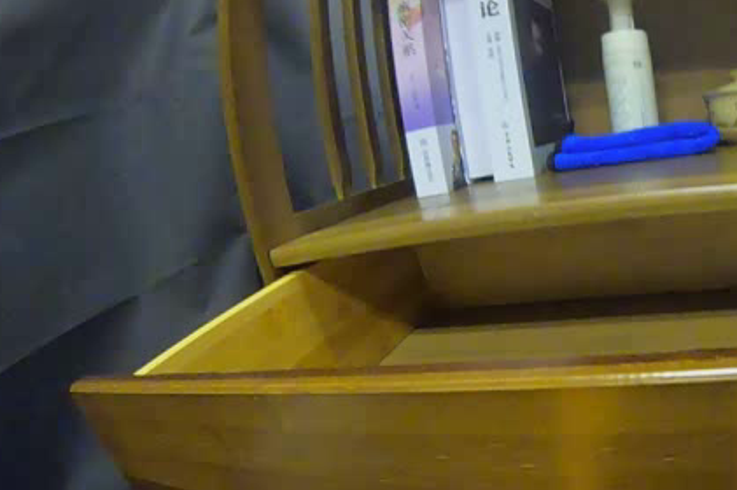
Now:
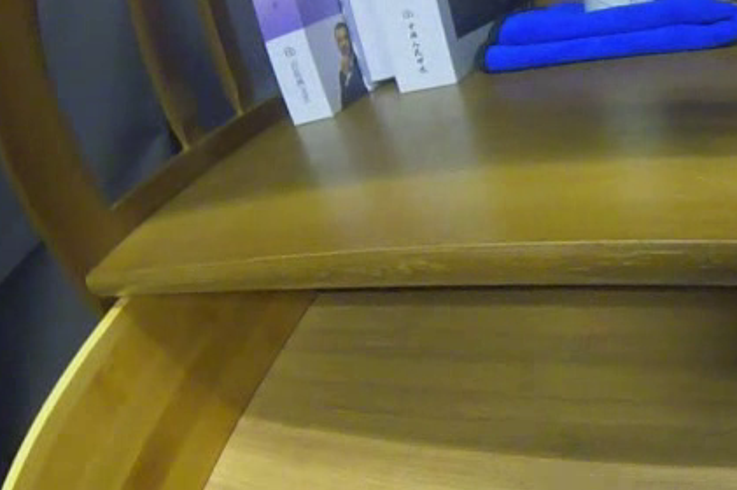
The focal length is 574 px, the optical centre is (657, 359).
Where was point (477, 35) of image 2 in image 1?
[546, 148]
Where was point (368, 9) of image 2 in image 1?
[475, 122]
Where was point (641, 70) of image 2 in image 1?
[653, 169]
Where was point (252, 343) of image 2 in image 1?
[370, 340]
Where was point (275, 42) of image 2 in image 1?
[414, 134]
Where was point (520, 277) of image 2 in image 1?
[604, 216]
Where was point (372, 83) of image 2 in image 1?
[471, 179]
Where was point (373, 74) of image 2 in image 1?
[473, 173]
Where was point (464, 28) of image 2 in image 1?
[539, 142]
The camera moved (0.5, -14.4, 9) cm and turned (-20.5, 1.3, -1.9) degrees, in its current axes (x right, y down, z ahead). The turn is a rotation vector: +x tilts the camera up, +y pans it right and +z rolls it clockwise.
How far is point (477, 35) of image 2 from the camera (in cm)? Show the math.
In image 1: (546, 148)
Lens distortion: too large to triangulate
Estimated depth ≈ 25.5 cm
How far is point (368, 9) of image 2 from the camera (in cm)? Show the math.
In image 1: (475, 122)
Lens distortion: too large to triangulate
Estimated depth ≈ 21.3 cm
